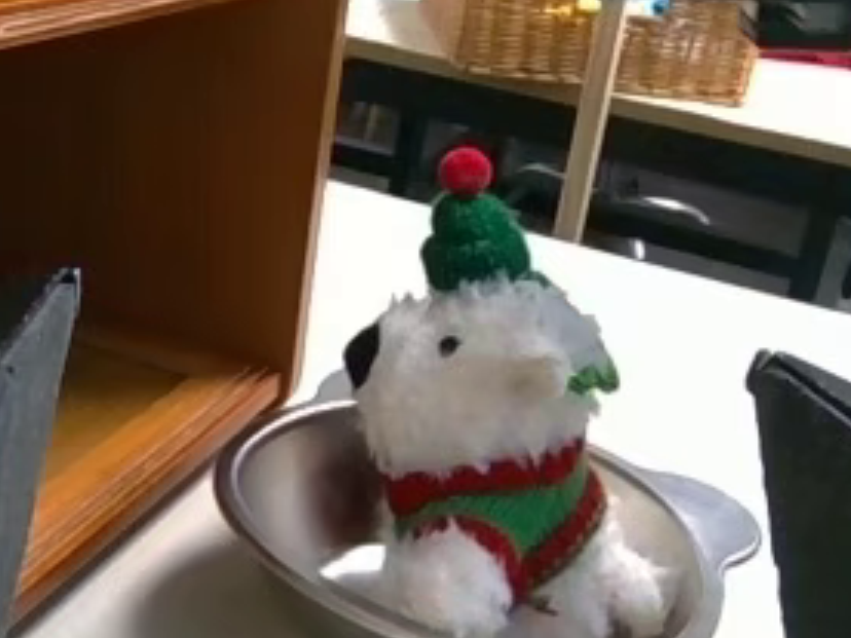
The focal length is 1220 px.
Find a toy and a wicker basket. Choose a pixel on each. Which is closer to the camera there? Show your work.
Toy: at (482, 374), depth ≈ 32.7 cm
Wicker basket: at (510, 20), depth ≈ 113.9 cm
Compare the depths: 32.7 < 113.9
Closer: toy
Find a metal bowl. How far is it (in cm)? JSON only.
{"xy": [297, 479], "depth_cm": 39.9}
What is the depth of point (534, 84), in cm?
115.4
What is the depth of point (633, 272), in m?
0.727
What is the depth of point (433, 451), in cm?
33.5
